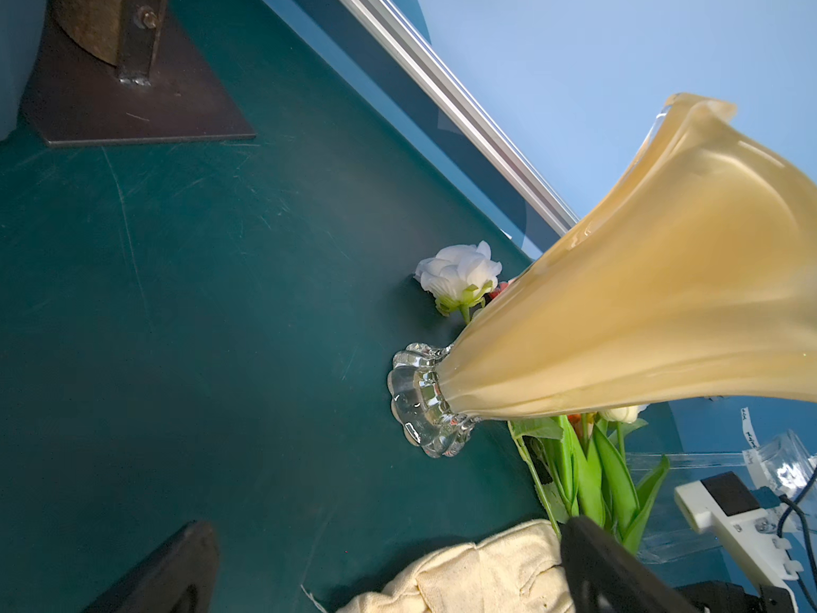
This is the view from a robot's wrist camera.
Question: Determine if the end effector, advanced 100 millimeters along its pointing direction, would still be short of the white rose at pixel column 459, row 274. Yes or no?
Answer: yes

Question: The white rose at pixel column 459, row 274, left of the hand or right of it?
Answer: right

